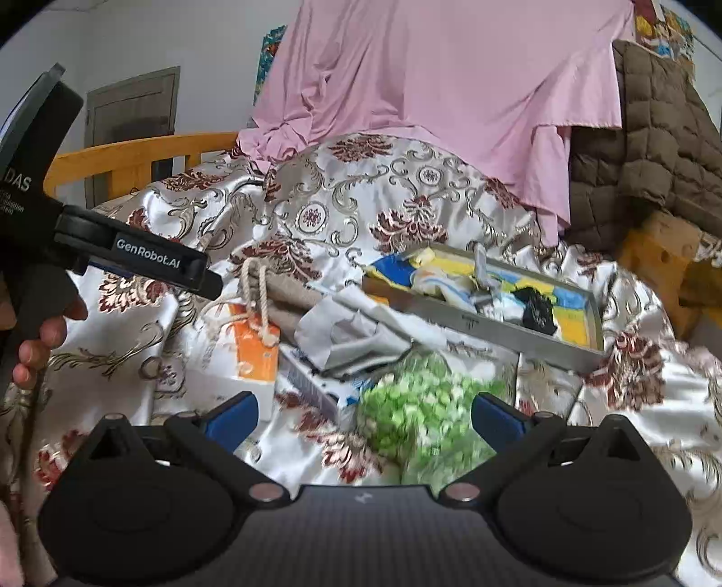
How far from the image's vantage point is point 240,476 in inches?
2.38

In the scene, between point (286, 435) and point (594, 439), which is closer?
point (594, 439)

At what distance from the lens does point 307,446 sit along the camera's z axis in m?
0.260

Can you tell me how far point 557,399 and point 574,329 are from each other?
187 millimetres

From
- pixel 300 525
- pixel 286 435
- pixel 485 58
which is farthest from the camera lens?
pixel 485 58

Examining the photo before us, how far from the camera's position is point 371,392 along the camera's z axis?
0.279 metres

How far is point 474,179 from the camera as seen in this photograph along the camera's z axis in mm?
706

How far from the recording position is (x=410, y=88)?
92.0 cm

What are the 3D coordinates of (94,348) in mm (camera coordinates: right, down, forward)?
(-263, 33, 246)

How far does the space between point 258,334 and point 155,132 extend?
169.7 centimetres

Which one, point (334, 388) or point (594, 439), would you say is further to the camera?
point (334, 388)

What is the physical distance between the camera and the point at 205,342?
10.81 inches

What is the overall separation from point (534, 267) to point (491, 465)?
64.8 cm

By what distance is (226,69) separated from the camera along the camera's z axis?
3.587ft

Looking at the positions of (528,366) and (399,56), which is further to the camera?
(399,56)

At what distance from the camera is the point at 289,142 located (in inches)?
35.42

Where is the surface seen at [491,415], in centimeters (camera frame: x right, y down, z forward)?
(4.6, 3.7, 11.2)

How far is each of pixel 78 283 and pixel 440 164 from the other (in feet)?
2.506

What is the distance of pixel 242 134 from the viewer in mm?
868

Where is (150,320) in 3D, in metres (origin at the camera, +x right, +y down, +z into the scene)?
(-0.208, 0.006, 0.279)

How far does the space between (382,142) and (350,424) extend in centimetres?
74.0

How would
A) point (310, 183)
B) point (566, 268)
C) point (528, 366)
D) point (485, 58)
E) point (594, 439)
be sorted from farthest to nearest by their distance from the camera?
point (485, 58) → point (310, 183) → point (566, 268) → point (528, 366) → point (594, 439)

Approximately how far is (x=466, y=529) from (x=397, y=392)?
0.232 meters
